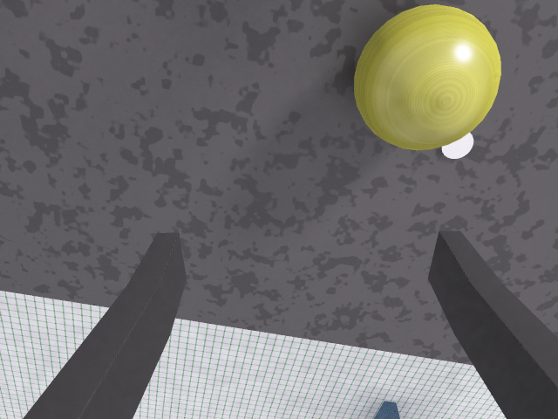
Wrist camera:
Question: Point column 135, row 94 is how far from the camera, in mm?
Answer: about 235 mm

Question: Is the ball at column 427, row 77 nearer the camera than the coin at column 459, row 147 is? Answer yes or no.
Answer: yes

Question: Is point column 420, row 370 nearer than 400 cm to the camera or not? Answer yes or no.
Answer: yes

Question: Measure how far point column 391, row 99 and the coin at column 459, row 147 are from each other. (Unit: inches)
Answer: about 3.8 in

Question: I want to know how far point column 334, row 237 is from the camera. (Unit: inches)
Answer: about 11.3 in

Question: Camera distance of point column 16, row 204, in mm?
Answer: about 275 mm

